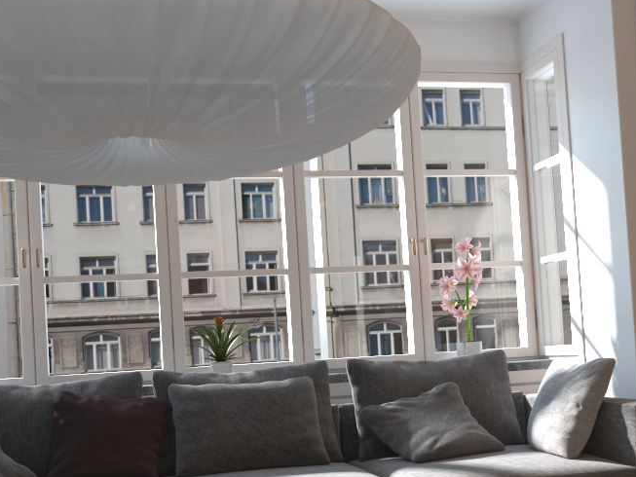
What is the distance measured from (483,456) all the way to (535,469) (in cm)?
34

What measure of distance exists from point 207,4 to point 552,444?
2.59 meters

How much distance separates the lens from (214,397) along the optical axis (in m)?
3.70

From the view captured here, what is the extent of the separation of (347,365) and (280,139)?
213cm

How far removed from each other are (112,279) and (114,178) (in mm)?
2093

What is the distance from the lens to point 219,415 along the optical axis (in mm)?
3650

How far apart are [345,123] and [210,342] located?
7.96 ft

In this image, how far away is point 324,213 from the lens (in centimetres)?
5607

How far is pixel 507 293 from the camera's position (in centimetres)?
5299

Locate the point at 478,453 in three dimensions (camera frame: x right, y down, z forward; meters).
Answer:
(0.70, 0.93, 3.67)

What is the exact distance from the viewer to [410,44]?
200 centimetres

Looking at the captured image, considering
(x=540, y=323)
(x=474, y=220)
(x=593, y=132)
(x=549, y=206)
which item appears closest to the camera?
(x=593, y=132)

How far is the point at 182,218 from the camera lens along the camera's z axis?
5942cm

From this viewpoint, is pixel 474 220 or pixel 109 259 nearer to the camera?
pixel 474 220

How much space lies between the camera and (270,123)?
6.58 ft

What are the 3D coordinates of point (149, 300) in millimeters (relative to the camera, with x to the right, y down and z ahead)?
(-11530, 4245, 58856)

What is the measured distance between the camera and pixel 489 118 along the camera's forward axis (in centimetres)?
5474

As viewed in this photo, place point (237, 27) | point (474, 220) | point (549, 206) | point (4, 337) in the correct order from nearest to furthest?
point (237, 27)
point (549, 206)
point (474, 220)
point (4, 337)

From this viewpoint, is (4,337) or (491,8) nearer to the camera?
(491,8)

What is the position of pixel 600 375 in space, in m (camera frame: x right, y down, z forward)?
(1.17, 0.57, 3.53)

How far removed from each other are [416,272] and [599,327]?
1037 mm

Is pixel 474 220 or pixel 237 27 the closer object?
pixel 237 27

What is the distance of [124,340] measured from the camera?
192ft
